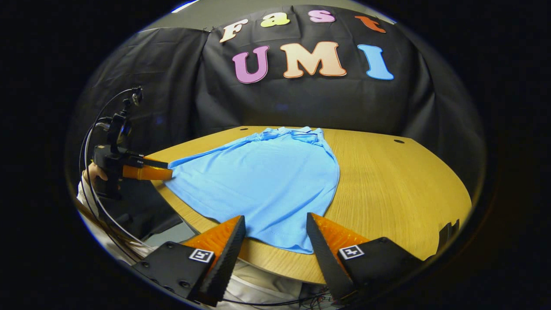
The spot at [240, 144] to the light blue polo shirt at [266, 180], how far?
A. 30.4 inches
B. 17.8 inches
C. 10.5 inches
D. 6.1 inches
C
distance from camera to the spot at [254, 146]?
A. 4.1 inches
B. 6.7 inches
C. 18.3 inches
D. 11.1 inches
C
What is the depth value of the spot at [205, 66]?
A. 18.5 inches
B. 33.0 inches
B
When you look at this picture and think about how far things are from the camera, which would you say is nearer, the spot at [208, 151] or the light blue polo shirt at [266, 180]?
A. the spot at [208, 151]
B. the light blue polo shirt at [266, 180]
B
which is nearer, the spot at [370, 185] or the spot at [306, 80]
A. the spot at [306, 80]
B. the spot at [370, 185]
B
How much further away from here is the spot at [263, 63] than the spot at [240, 144]?
A. 9.1 inches
B. 3.1 inches
C. 5.3 inches
D. 1.8 inches
A
